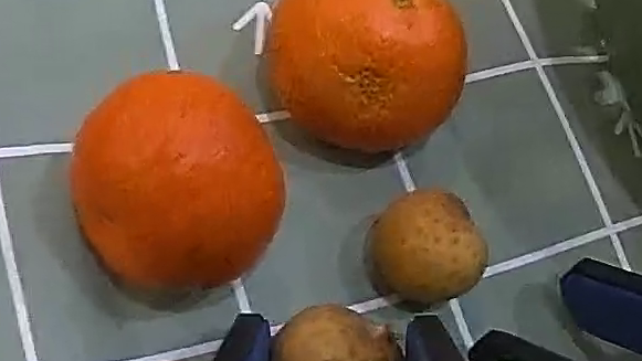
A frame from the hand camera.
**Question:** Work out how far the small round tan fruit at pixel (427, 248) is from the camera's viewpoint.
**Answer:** 16.8 cm

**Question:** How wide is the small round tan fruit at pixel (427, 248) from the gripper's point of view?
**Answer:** 2.4 cm

